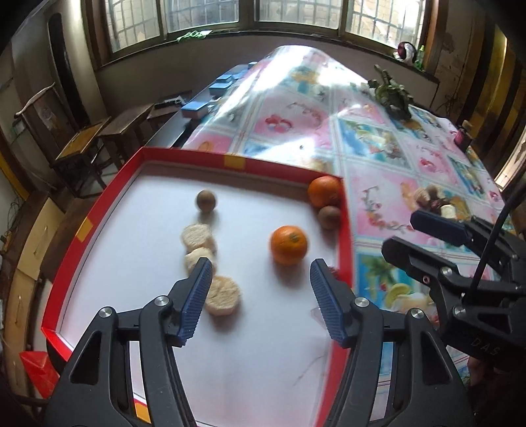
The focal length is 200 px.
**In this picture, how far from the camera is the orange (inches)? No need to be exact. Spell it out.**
six inches

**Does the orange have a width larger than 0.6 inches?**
yes

